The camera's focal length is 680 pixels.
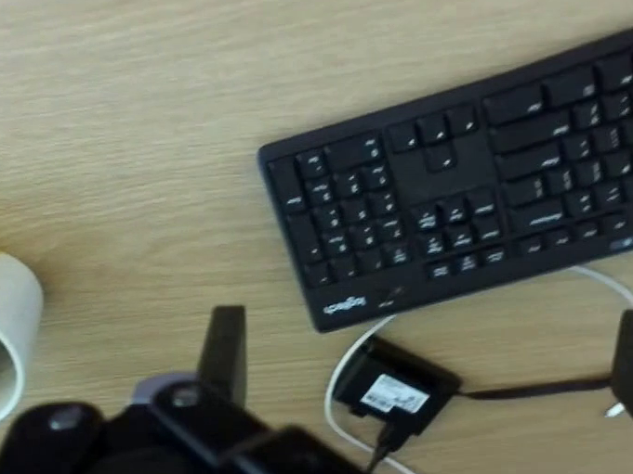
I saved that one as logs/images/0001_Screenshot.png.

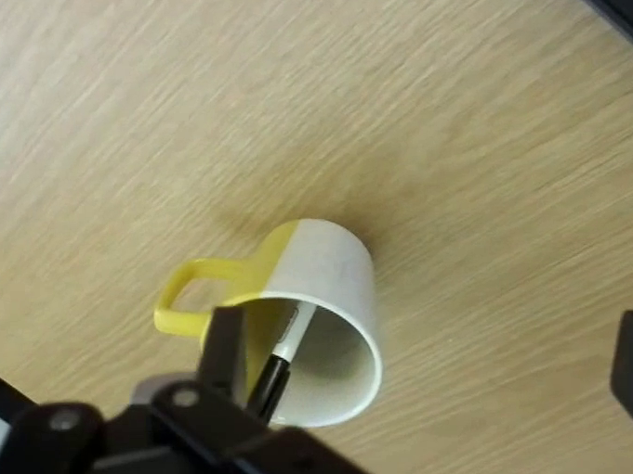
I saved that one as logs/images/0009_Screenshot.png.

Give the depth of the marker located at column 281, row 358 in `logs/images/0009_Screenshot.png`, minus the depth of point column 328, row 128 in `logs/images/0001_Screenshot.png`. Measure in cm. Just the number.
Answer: -5.8
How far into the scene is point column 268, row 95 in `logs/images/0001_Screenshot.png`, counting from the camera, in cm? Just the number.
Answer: 44.0
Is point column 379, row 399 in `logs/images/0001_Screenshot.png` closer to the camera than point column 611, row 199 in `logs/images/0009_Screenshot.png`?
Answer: nope
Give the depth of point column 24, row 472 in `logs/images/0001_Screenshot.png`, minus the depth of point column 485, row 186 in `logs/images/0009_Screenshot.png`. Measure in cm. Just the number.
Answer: -30.3
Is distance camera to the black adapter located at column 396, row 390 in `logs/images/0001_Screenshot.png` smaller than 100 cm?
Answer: yep
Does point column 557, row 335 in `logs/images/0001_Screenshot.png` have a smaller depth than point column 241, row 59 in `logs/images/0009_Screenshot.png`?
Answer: nope
